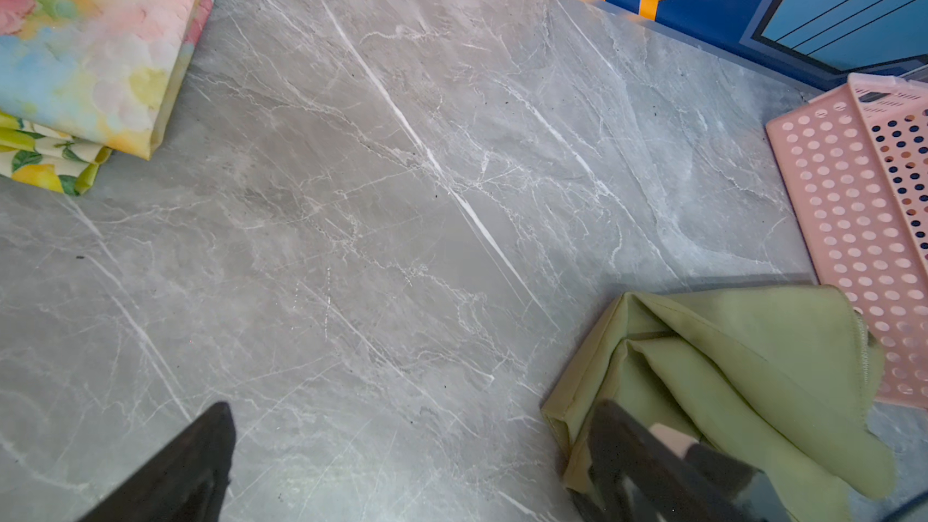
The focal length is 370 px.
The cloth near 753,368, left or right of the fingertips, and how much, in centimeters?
right: 27.9cm
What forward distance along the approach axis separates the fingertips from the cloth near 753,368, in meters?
~0.154m
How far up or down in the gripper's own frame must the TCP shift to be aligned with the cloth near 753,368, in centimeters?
down: 15.5cm
